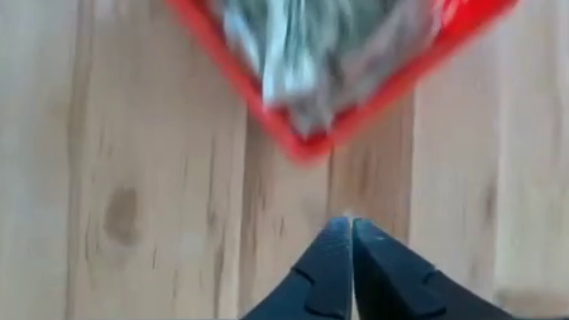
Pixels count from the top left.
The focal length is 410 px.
How far off is the spot at pixel (396, 41) from the spot at pixel (342, 300)?
1. 0.093 m 2. 0.148 m
2. 0.148 m
Who's farther from the camera here, the spot at pixel (132, 209) or the spot at pixel (396, 41)?
1. the spot at pixel (132, 209) 2. the spot at pixel (396, 41)
1. the spot at pixel (132, 209)
How far from the camera would you say the spot at pixel (242, 122) is?
1. 0.454 m 2. 0.222 m 3. 0.053 m 4. 0.108 m
2. 0.222 m
